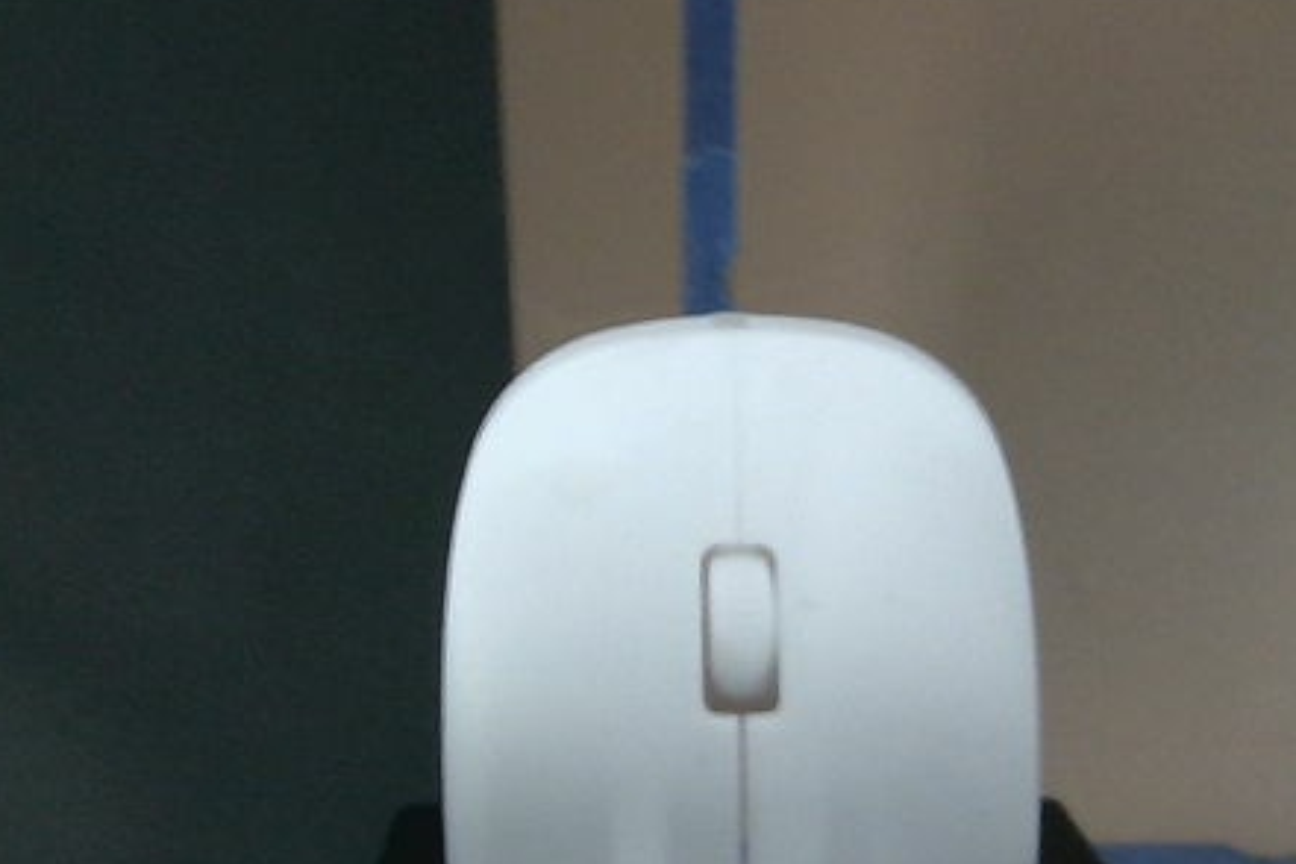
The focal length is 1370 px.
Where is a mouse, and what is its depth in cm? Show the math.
Location: (742, 665)
Edge pixels: (445, 699), (1035, 699)
Apparent size = 1035 − 445 = 590 px
Real size ≈ 5.7 cm
Depth = focal length × real size ÷ apparent size = 1370 × 5.7 ÷ 590 = 13.2 cm
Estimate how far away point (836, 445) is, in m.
0.129
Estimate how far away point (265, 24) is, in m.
0.246
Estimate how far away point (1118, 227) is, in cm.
25.5
